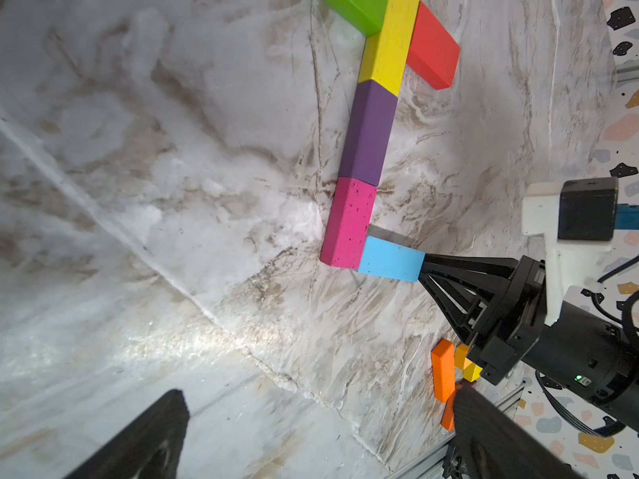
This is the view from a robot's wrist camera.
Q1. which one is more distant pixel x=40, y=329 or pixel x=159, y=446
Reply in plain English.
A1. Pixel x=40, y=329 sits farther back.

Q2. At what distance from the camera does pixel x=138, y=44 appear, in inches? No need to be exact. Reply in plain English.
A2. The depth is 5 inches.

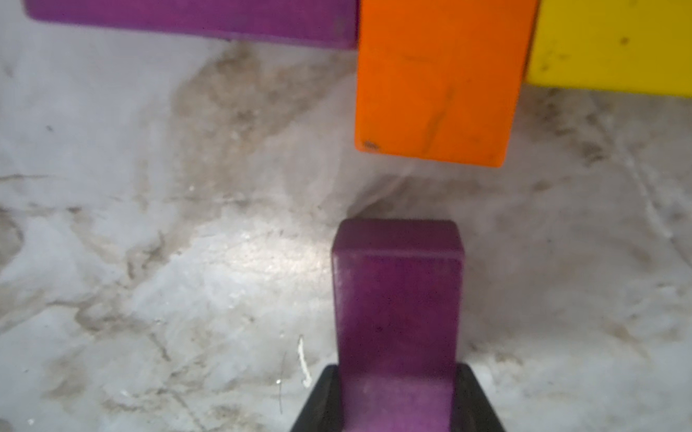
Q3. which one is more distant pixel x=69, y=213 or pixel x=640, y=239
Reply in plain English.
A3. Pixel x=69, y=213 sits farther back.

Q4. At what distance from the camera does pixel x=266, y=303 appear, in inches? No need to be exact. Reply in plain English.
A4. The depth is 4 inches.

